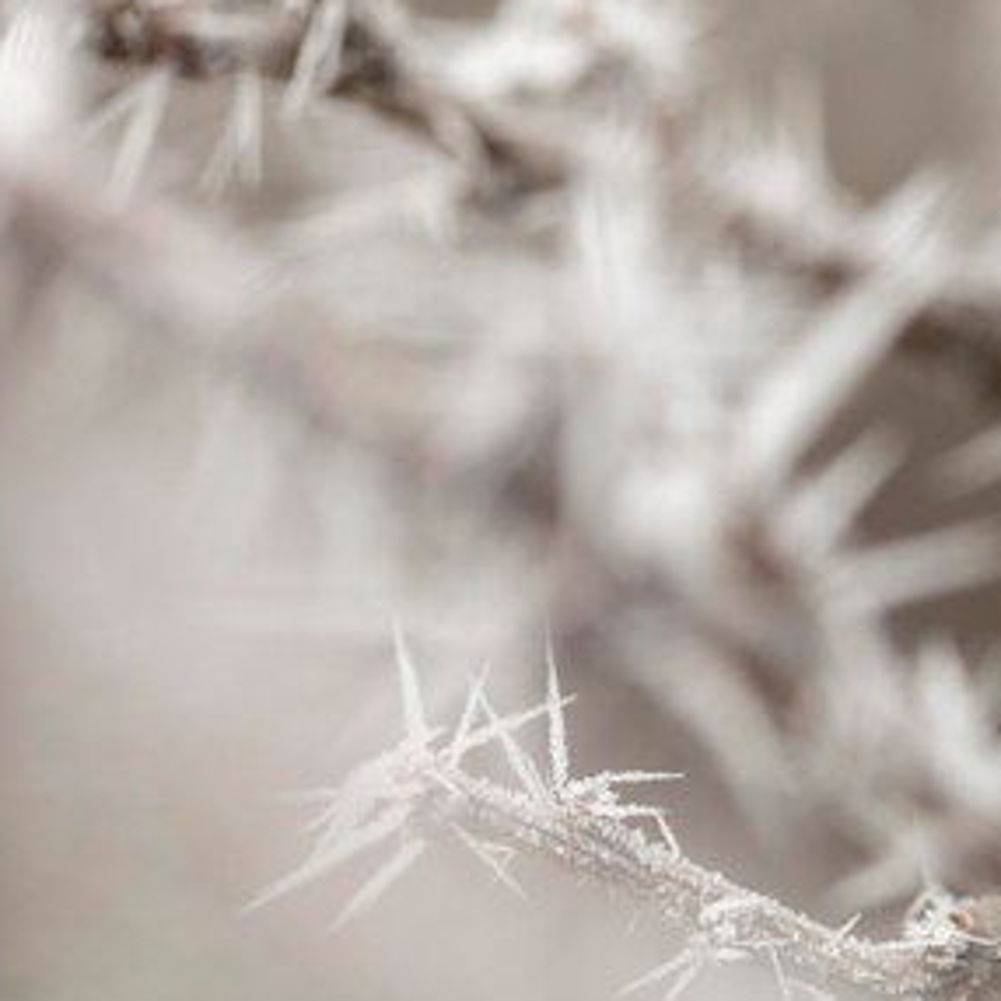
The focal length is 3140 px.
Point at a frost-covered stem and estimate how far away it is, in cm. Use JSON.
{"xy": [733, 911], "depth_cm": 13.9}
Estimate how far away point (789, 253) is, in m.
0.191
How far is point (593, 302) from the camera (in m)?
0.152
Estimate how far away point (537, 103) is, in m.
0.181
